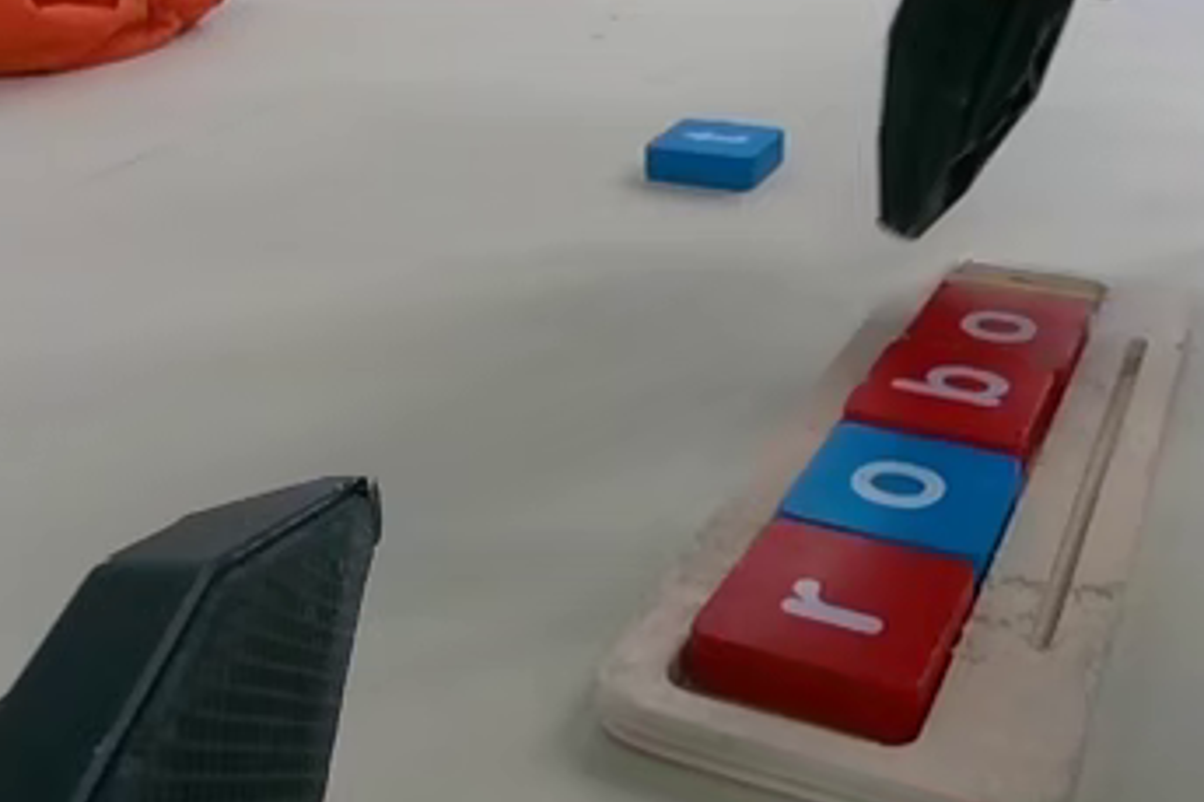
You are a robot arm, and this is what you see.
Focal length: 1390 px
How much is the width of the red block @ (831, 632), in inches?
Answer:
1.2
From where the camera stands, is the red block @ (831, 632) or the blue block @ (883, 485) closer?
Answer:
red block
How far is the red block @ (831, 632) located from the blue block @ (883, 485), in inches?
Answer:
1.5
